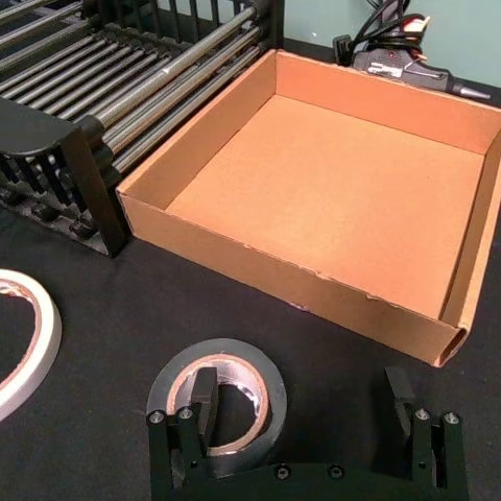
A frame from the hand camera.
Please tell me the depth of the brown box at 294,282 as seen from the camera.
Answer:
The brown box at 294,282 sits about 21.6 centimetres away.
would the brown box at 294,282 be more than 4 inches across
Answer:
Yes.
